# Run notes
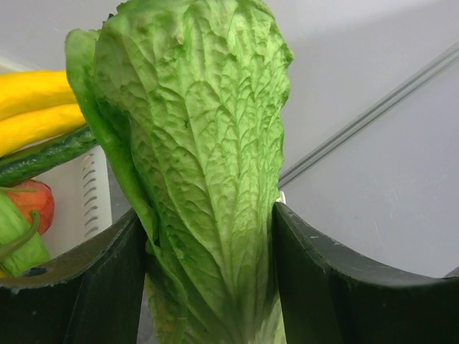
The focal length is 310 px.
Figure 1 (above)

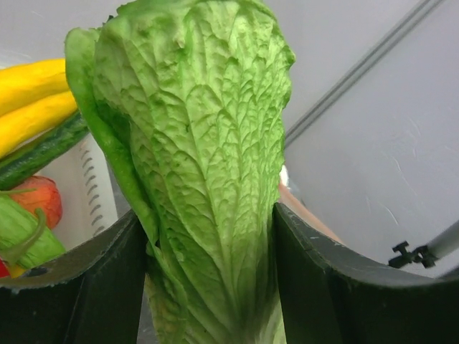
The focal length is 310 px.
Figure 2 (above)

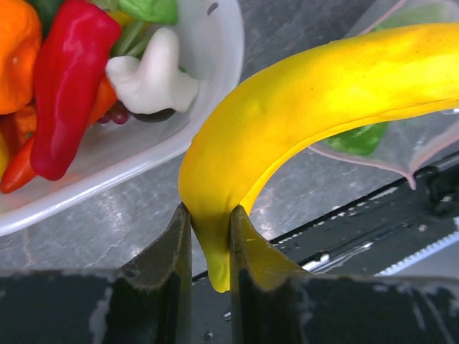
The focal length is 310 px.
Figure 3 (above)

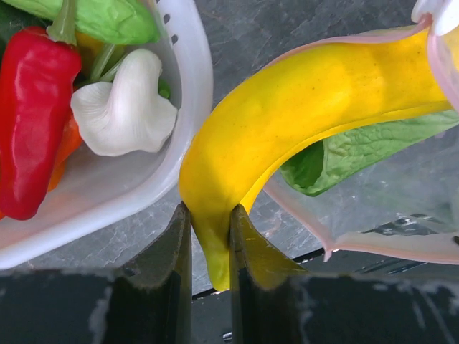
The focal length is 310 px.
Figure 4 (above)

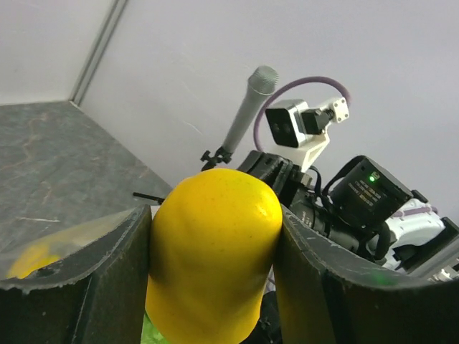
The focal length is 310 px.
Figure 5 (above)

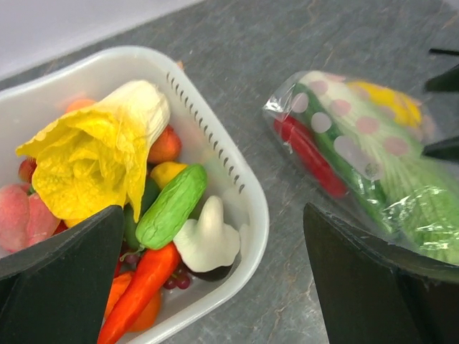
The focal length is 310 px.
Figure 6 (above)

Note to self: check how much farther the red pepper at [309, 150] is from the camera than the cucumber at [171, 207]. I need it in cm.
6.2 cm

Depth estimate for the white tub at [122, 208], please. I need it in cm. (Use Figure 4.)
19.9 cm

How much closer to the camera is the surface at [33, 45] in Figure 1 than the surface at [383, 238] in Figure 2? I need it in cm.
21.4 cm

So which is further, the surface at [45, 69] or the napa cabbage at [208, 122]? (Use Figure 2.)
the surface at [45, 69]

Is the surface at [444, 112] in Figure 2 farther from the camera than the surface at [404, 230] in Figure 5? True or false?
true

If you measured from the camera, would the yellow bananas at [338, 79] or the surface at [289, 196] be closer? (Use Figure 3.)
the yellow bananas at [338, 79]

